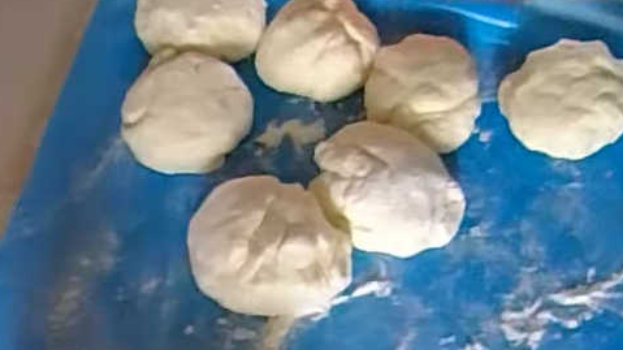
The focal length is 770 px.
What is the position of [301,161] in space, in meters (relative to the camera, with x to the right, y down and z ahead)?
(-0.007, -0.009, 0.532)

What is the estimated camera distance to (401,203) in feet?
1.520

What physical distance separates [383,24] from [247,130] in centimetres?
13.2

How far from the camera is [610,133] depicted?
502 millimetres

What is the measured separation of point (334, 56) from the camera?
0.530 metres

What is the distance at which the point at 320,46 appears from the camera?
1.720 feet

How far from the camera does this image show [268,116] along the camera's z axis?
1.827 ft

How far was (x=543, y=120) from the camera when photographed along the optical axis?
0.509m

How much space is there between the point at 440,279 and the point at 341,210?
77 millimetres

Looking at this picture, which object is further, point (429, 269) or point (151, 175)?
point (151, 175)

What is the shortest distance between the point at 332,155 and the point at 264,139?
0.068m

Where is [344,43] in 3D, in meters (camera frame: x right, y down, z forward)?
(0.023, -0.092, 0.531)

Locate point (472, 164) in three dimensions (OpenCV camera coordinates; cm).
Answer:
(11.2, -0.7, 52.3)

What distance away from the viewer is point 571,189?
1.678 ft

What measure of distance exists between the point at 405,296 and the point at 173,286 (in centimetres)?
14.8

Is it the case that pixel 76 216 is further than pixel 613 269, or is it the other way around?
pixel 76 216

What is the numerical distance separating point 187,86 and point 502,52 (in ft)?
0.758

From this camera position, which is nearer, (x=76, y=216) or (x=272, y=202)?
(x=272, y=202)

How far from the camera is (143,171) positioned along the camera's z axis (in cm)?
54.1

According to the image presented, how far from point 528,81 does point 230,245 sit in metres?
0.230

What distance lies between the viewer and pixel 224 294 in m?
0.473
